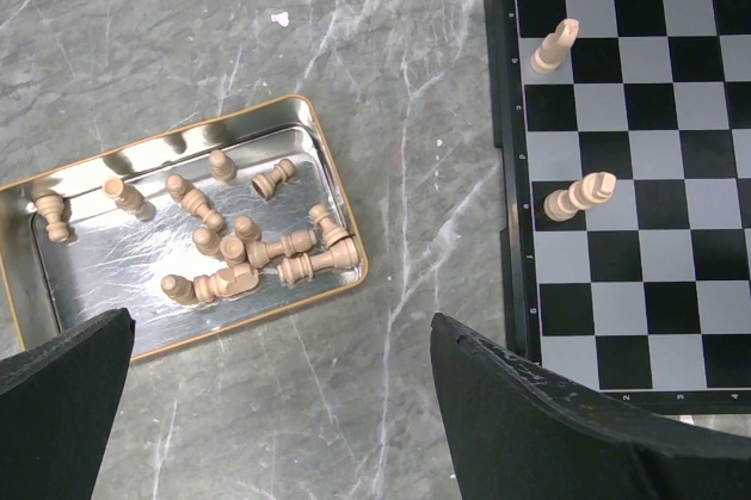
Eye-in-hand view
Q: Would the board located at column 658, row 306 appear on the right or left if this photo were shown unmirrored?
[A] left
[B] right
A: [B] right
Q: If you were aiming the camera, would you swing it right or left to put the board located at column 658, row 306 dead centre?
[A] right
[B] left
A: [A] right
